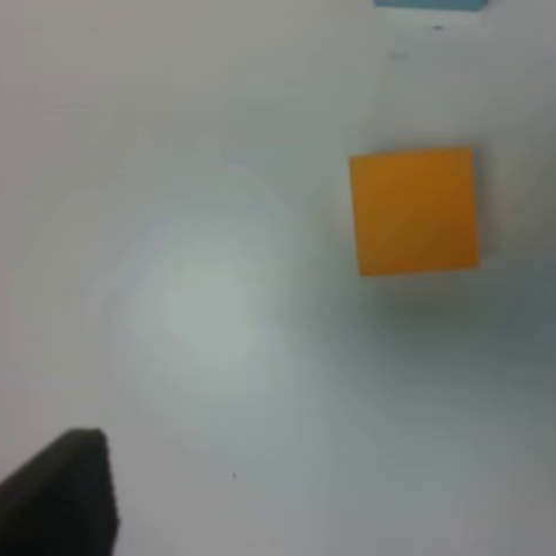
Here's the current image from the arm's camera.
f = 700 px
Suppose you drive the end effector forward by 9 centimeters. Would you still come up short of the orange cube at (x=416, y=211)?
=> Yes.
